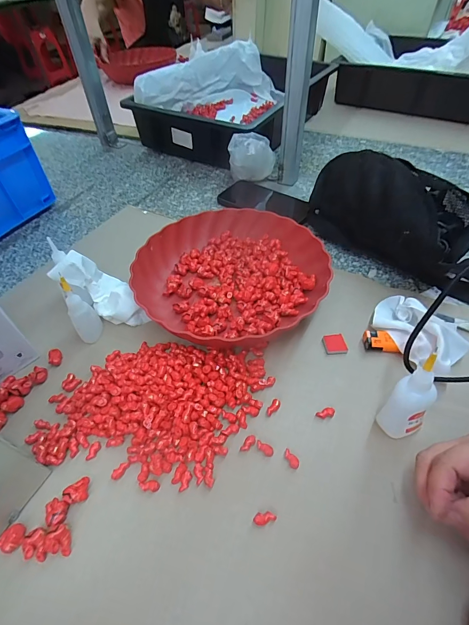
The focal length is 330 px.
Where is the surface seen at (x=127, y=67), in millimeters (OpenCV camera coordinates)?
(-355, -807, 1122)

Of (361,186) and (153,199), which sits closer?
(361,186)

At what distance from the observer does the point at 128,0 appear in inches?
55.69

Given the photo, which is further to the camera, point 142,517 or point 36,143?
point 36,143

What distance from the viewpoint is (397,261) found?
0.448 m

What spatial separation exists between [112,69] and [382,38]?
0.833 metres

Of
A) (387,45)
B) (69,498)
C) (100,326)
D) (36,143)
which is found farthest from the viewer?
(387,45)

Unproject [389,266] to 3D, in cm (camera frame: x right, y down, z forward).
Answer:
(21.7, -6.3, 46.9)

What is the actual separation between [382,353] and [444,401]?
7.4 centimetres

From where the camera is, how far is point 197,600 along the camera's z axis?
0.235 metres

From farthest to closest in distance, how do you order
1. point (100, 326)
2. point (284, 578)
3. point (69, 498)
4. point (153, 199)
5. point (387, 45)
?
point (387, 45) > point (153, 199) > point (100, 326) > point (69, 498) > point (284, 578)

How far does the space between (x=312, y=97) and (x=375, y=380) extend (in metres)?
0.781

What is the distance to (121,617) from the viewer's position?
0.228 meters

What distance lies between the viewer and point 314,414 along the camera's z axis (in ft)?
1.063

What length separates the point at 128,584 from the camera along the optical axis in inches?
9.43

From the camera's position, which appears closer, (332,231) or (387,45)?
(332,231)

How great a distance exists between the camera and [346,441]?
1.009 ft

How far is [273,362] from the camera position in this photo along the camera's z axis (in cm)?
36.8

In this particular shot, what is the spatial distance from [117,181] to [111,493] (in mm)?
609

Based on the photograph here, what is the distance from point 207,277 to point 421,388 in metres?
0.295

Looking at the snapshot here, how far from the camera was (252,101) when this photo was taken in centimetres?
92.2

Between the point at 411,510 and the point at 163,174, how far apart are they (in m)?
0.692

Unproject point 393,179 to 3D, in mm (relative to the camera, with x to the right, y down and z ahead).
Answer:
(203, -168, 436)
